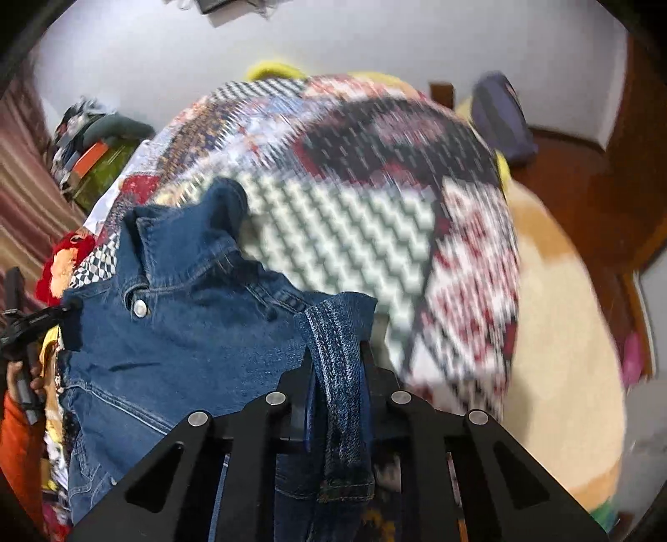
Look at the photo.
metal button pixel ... x=140, y=309
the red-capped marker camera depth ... not in this picture
